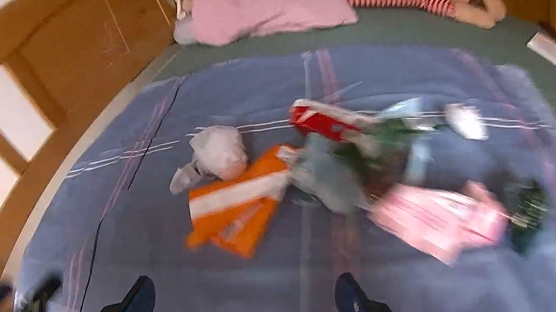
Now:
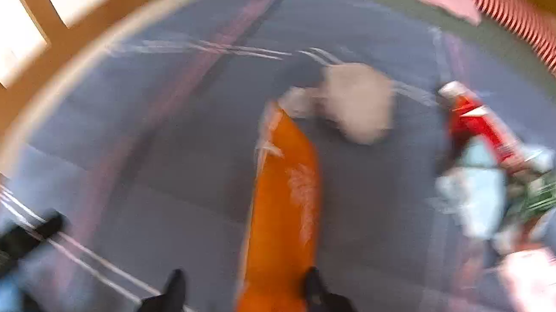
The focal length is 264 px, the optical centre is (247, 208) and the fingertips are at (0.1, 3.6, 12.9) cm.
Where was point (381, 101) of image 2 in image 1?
[226, 144]
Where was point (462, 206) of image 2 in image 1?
[320, 192]
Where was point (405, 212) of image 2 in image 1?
[275, 217]
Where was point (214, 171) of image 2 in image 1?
[141, 242]
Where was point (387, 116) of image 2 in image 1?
[236, 152]
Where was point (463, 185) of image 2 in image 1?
[310, 175]
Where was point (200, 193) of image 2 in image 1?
[135, 259]
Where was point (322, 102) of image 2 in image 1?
[196, 165]
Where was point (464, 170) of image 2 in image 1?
[304, 164]
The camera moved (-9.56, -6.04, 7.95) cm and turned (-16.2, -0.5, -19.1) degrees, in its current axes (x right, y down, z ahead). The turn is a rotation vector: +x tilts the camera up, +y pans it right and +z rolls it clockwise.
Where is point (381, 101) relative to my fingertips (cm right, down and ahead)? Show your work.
Match in image 1: (226, 144)
Lens distortion: too large to triangulate
Depth ≈ 18.0 cm
Right of the camera ≈ 10.8 cm
Down from the camera ≈ -8.7 cm
From the fingertips = (right, down, depth) − fingertips = (10.8, -8.7, 18.0) − (0.1, 3.6, 12.9) = (10.7, -12.3, 5.1) cm
Is that point where the fingertips would close? no
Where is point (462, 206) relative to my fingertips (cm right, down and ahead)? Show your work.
Match in image 1: (320, 192)
Lens distortion: too large to triangulate
Depth ≈ 17.6 cm
Right of the camera ≈ 19.1 cm
Down from the camera ≈ -0.2 cm
From the fingertips = (right, down, depth) − fingertips = (19.1, -0.2, 17.6) − (0.1, 3.6, 12.9) = (19.0, -3.8, 4.7) cm
Is that point where the fingertips would close? no
